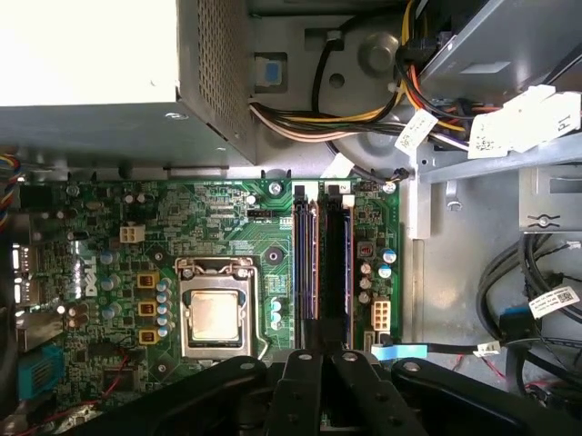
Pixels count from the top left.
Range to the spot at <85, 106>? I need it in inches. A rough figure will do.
~4 in

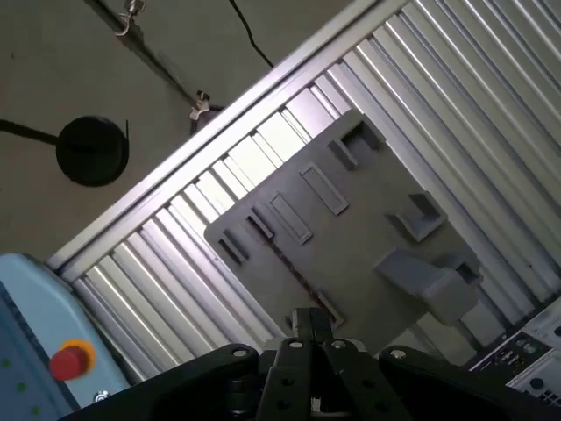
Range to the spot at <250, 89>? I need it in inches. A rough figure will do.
~14 in

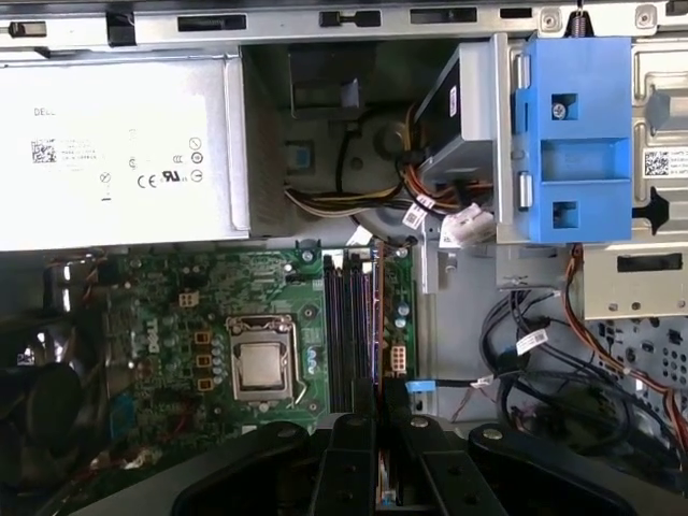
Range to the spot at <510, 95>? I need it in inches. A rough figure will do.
~7 in

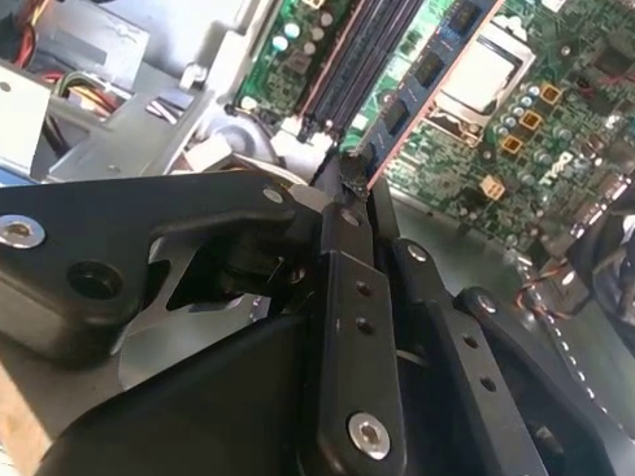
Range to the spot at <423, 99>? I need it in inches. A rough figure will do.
~6 in

